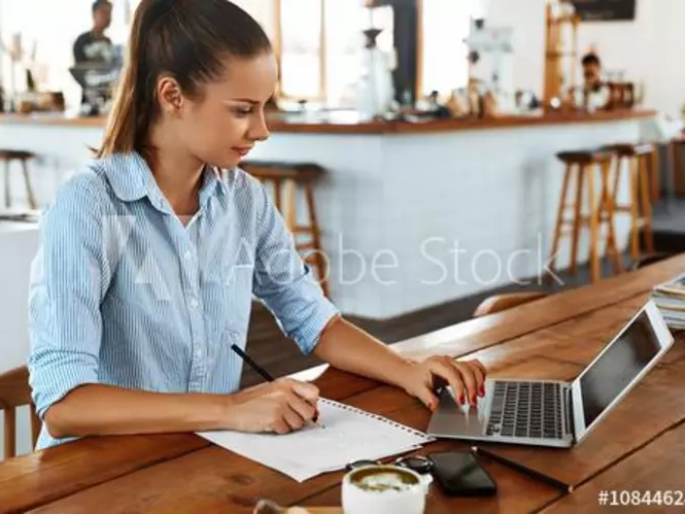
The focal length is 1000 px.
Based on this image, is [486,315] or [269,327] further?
[269,327]

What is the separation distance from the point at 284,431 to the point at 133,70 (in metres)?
0.61

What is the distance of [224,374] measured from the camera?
5.48 ft

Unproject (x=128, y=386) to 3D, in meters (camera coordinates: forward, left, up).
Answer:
(1.57, 0.34, -0.20)

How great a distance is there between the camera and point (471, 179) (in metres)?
5.63

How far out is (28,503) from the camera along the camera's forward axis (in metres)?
1.13

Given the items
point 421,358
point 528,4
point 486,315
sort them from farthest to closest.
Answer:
point 528,4, point 486,315, point 421,358

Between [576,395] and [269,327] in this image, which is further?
[269,327]

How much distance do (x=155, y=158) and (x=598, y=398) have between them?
30.2 inches

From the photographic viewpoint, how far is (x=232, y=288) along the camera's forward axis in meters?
1.66

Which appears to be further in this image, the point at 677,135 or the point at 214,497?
the point at 677,135

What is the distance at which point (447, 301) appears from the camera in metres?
5.54

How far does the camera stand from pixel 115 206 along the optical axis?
1.51 metres

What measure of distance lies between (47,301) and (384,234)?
3.76m

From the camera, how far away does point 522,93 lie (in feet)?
21.4

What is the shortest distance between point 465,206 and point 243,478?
178 inches

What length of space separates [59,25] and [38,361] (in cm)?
852

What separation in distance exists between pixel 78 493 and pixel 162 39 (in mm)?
698

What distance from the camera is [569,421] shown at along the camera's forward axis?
1436 millimetres

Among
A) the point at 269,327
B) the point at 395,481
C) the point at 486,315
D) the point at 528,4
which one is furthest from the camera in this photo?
the point at 528,4

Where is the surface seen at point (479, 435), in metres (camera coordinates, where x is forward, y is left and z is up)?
(1.36, -0.19, -0.24)

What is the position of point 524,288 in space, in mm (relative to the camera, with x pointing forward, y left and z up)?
(5853, -1062, -186)

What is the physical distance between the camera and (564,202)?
6178mm
